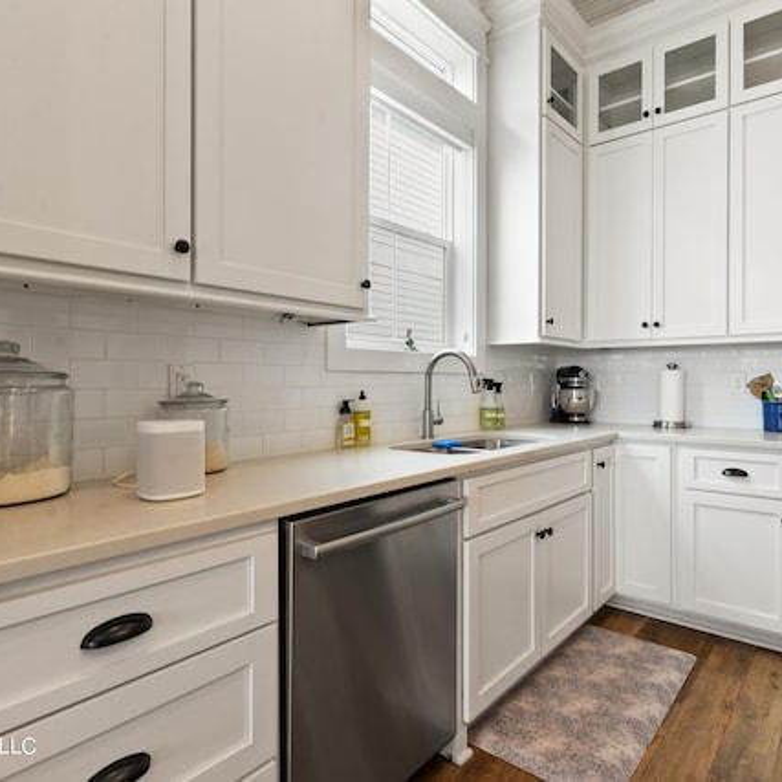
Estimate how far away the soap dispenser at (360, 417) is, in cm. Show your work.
Edge pixels: (360, 390), (365, 446)
Actual size ≈ 21.5 cm
Size in pixels = √((365 - 360)² + (446 - 390)²) = 56 px
Focal length ≈ 550 px
Depth = focal length × actual size / size in pixels = 550 × 21.5 / 56 = 211.2 cm
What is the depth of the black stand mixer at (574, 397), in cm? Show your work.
Edge pixels: (574, 365), (574, 423)
Actual size ≈ 33.4 cm
Size in pixels = 423 - 365 = 58 px
Depth = focal length × actual size / size in pixels = 550 × 33.4 / 58 = 316.7 cm
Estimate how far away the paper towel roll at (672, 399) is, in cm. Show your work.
Edge pixels: (672, 362), (672, 427)
Actual size ≈ 34.9 cm
Size in pixels = 427 - 362 = 65 px
Depth = focal length × actual size / size in pixels = 550 × 34.9 / 65 = 295.3 cm
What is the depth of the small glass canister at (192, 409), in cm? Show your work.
Edge pixels: (166, 397), (226, 468)
Actual size ≈ 25.4 cm
Size in pixels = √((226 - 166)² + (468 - 397)²) = 93 px
Depth = focal length × actual size / size in pixels = 550 × 25.4 / 93 = 150.2 cm
